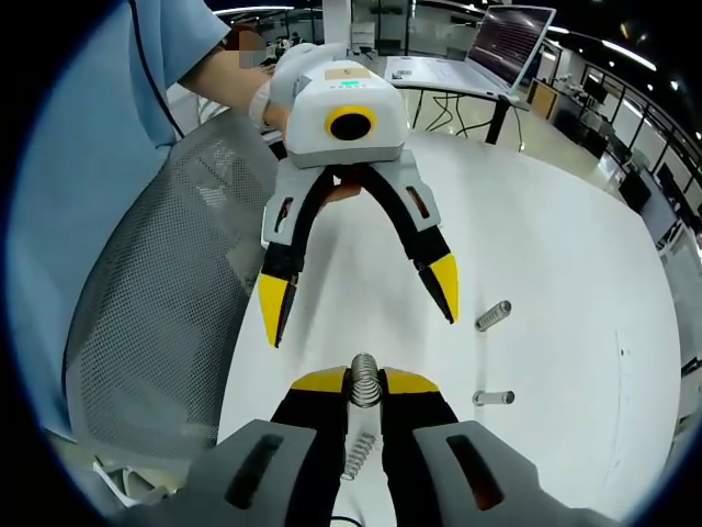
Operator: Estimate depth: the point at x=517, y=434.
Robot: 15.9 centimetres, roughly.
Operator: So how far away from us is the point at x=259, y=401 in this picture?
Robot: Roughly 19.1 centimetres from the viewpoint.
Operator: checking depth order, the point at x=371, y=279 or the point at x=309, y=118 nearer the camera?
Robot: The point at x=309, y=118 is closer to the camera.
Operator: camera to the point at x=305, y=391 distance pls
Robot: 8.1 centimetres, roughly.
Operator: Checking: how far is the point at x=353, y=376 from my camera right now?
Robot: I'd estimate 11.0 centimetres.
